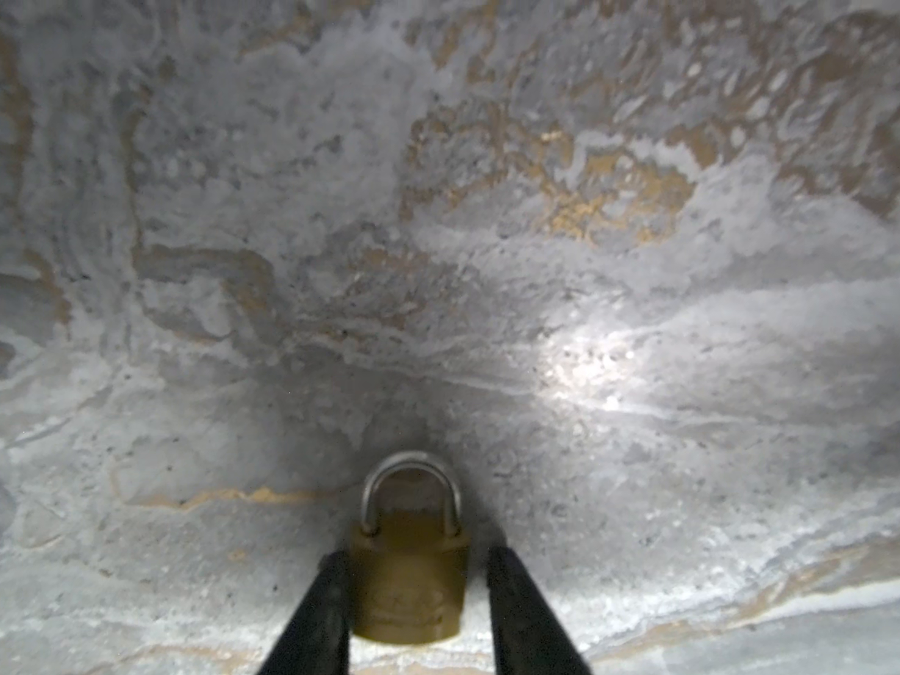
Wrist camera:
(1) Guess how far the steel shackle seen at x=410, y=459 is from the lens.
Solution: 0.09 meters
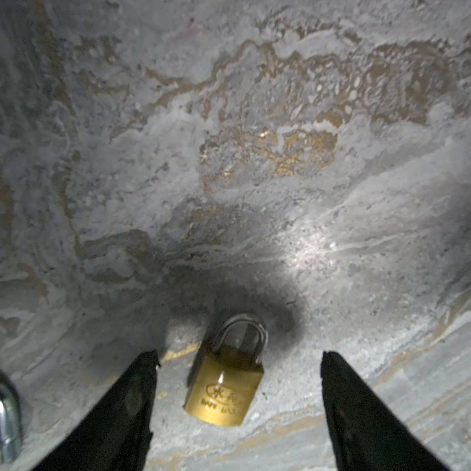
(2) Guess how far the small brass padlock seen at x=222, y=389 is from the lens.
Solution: 0.10 meters
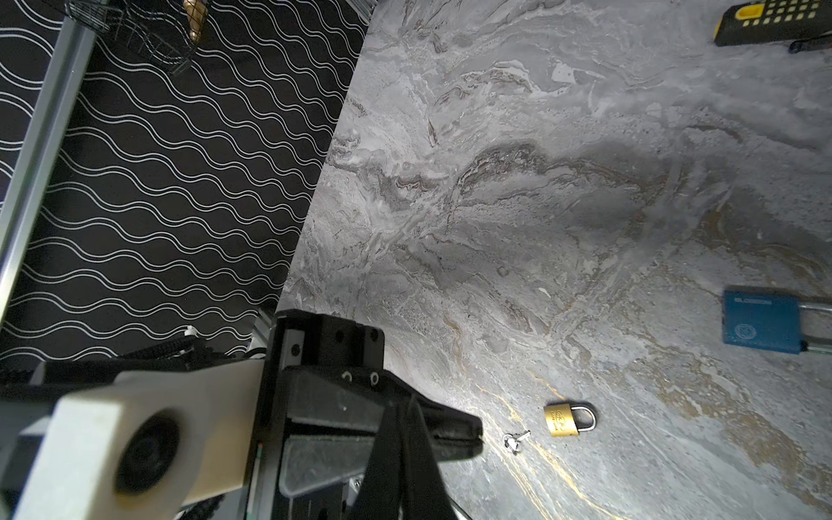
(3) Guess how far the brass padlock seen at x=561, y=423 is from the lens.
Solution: 0.27 meters
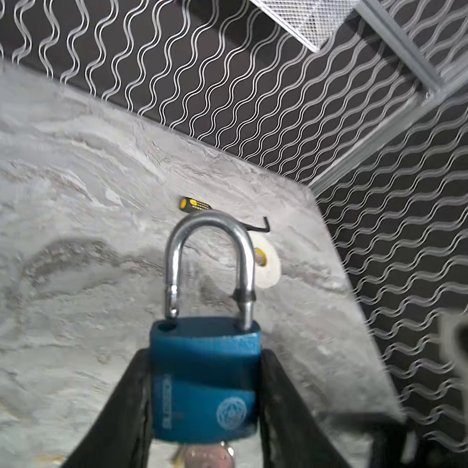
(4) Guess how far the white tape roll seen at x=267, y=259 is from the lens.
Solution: 0.57 meters
